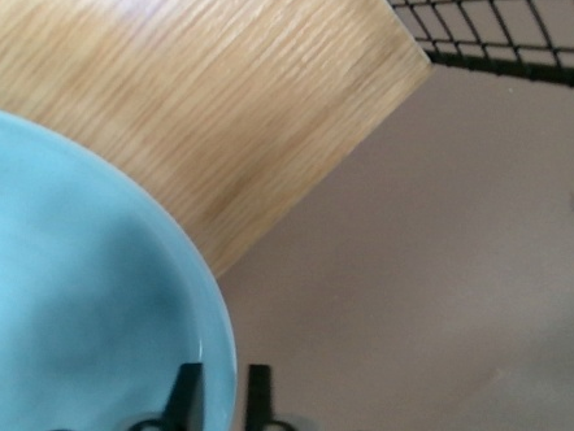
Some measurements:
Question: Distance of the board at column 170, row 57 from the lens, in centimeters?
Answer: ~14.4 centimeters

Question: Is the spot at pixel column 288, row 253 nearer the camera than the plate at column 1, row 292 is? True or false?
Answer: false

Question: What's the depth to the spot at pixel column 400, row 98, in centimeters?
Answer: ~16.3 centimeters

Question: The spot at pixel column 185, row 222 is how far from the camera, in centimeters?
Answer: ~16.4 centimeters

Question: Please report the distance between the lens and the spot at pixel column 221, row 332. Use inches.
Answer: ~6.5 inches

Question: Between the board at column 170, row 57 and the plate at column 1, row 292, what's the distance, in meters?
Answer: ~0.089 meters

